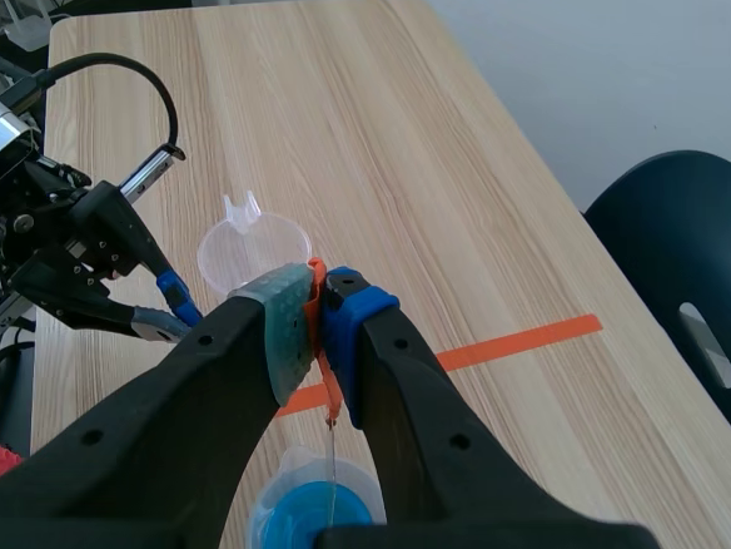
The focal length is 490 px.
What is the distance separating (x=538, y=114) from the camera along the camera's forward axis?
1.07 metres

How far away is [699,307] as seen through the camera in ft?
1.86

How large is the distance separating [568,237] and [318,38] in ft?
1.56

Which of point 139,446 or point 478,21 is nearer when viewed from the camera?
point 139,446

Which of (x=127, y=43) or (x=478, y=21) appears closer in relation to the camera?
(x=127, y=43)

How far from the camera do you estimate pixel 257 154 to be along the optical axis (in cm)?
59.3

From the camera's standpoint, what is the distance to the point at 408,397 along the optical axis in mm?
73

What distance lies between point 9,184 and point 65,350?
23.3 centimetres

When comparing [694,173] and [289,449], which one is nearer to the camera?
[289,449]

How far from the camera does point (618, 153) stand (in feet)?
3.32

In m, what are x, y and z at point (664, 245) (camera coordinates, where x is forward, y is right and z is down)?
(0.592, 0.364, -0.036)

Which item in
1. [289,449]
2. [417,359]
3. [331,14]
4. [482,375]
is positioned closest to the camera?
[417,359]

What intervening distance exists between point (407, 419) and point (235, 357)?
0.112 ft

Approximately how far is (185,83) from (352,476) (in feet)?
1.79

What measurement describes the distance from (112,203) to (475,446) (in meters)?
0.26

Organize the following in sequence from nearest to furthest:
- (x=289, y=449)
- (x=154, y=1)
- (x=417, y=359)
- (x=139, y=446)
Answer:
(x=139, y=446)
(x=417, y=359)
(x=289, y=449)
(x=154, y=1)

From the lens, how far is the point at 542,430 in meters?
0.43

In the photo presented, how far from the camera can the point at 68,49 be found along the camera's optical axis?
0.68 m

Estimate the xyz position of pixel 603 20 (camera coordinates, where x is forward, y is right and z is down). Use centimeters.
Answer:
(87.8, 43.2, -46.0)

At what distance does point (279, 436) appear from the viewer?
41.3cm

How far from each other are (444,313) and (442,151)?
238 millimetres

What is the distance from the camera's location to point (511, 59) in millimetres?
1031

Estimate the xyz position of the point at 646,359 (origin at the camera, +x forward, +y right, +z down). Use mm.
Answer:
(481, 278, 84)
